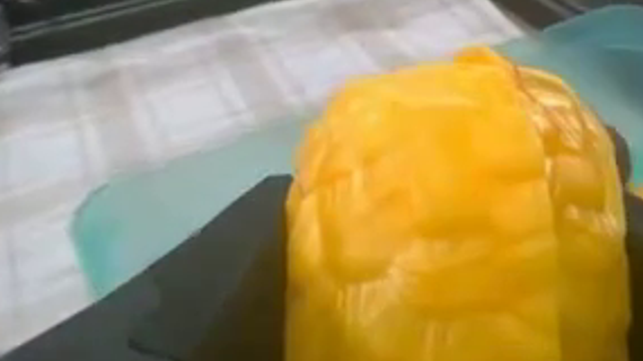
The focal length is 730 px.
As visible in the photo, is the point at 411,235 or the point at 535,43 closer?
the point at 411,235

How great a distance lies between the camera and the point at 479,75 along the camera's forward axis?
0.092 m

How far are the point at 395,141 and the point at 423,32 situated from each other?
37.1 centimetres

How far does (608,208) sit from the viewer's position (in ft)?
0.282

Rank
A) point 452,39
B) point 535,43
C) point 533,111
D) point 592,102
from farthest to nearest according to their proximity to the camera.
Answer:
point 452,39, point 592,102, point 535,43, point 533,111

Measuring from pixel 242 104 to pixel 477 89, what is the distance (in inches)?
12.72

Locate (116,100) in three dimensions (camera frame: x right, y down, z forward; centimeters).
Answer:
(-11.4, -4.6, 41.8)

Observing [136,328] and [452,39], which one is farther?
[452,39]

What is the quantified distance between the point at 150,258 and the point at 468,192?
7.81 inches

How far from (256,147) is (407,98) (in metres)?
0.183

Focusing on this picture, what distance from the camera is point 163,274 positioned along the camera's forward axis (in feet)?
0.250

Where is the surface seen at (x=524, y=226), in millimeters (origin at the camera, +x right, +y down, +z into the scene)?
(22, 5, 80)

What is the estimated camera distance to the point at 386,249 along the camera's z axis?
3.22 inches

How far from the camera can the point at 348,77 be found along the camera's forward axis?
1.367ft

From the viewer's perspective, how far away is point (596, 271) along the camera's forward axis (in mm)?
83

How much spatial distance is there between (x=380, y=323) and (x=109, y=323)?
0.028 metres

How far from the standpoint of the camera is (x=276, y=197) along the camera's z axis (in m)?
0.097

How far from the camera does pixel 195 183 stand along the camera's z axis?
10.34 inches

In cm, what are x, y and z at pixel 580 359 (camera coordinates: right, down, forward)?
(2.9, 2.0, 8.2)

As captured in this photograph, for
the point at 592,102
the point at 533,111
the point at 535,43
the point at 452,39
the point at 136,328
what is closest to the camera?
the point at 136,328

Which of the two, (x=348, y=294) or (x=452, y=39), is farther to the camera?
(x=452, y=39)

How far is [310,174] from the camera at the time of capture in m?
0.093
